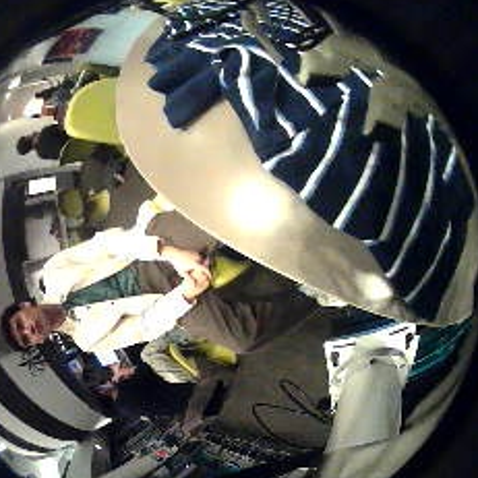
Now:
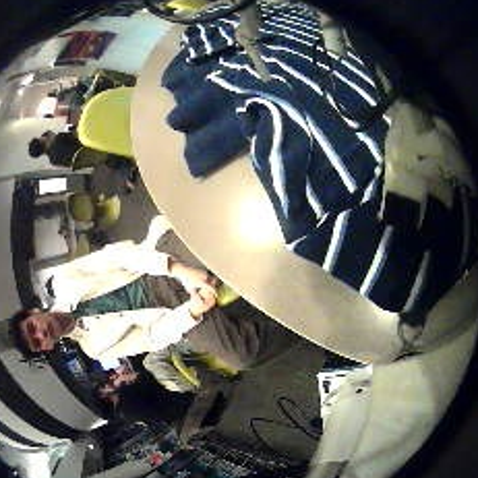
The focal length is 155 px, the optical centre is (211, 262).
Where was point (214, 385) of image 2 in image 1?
[213, 374]
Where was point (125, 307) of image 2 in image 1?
[116, 295]
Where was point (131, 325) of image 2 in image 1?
[123, 314]
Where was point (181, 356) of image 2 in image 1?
[178, 347]
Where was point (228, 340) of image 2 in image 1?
[224, 323]
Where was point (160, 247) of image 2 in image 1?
[150, 230]
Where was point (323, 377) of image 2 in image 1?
[331, 347]
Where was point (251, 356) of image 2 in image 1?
[249, 339]
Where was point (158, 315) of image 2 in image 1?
[151, 302]
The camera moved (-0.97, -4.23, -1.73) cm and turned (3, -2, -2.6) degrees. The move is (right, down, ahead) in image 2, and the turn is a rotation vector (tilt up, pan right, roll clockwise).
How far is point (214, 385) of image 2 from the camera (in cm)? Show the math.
In image 1: (213, 374)
Lens distortion: too large to triangulate
Depth ~ 94.8 cm
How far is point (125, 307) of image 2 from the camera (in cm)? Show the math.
In image 1: (116, 295)
Lens distortion: too large to triangulate
Depth ~ 57.8 cm
